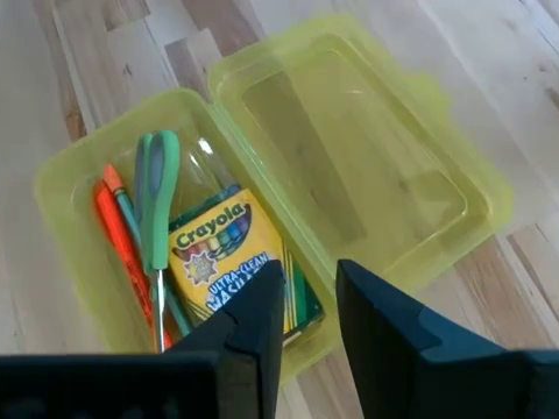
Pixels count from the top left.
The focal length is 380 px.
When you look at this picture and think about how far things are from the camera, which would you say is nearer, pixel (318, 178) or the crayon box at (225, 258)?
The crayon box at (225, 258) is in front.
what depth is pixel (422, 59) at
The camera is 12.6 in from pixel (422, 59).
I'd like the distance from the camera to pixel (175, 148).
The depth is 9.4 in.
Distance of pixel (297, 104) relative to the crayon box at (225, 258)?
roughly 5.7 in
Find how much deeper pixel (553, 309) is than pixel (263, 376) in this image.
Around 7.5 in, I think.
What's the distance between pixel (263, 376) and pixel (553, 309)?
Straight line: 10.7 in.
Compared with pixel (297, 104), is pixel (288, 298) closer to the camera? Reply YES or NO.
YES
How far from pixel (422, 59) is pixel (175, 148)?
It's about 8.8 in.
